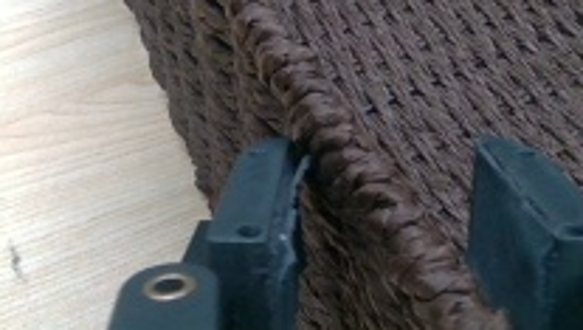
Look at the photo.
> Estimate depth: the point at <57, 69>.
27.7 centimeters
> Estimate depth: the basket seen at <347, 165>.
9.1 centimeters
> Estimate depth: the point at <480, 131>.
23.1 centimeters
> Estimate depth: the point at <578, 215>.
7.7 centimeters
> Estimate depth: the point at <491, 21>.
26.7 centimeters
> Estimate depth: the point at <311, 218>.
11.3 centimeters
